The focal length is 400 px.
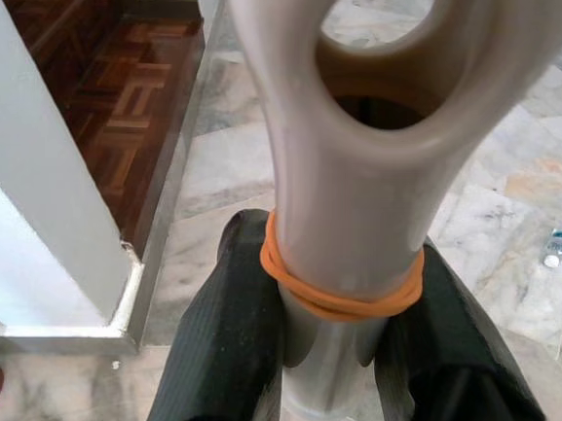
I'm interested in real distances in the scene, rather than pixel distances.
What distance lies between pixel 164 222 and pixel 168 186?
9.2 cm

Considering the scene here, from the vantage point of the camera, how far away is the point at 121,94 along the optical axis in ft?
3.331

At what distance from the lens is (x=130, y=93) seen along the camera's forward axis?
102.0 cm

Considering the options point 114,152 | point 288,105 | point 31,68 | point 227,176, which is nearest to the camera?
point 288,105

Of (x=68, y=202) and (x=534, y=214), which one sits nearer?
(x=68, y=202)

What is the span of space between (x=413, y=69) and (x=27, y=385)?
0.919 meters

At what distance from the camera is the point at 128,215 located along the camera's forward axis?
2.607 feet

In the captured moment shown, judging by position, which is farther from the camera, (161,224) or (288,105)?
(161,224)

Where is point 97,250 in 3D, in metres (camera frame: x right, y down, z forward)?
(-0.307, 0.067, 0.675)

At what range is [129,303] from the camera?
30.02 inches

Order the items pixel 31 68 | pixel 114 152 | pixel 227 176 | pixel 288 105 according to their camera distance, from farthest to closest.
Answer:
pixel 227 176
pixel 114 152
pixel 31 68
pixel 288 105

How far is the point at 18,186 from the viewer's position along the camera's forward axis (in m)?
0.497

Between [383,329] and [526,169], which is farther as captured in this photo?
[526,169]

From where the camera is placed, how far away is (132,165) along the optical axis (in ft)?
2.841

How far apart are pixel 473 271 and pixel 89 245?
0.801 meters

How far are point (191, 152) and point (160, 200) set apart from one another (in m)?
0.266

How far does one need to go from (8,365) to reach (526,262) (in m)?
1.123

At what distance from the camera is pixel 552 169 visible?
1119mm

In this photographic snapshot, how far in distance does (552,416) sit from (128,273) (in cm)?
84.1

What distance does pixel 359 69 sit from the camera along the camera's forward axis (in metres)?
0.067

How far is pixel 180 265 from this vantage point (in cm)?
90.7

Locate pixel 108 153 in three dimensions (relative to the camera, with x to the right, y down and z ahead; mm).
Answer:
(-381, -128, 884)

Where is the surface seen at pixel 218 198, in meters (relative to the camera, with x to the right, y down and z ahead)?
(-0.160, -0.031, 1.029)
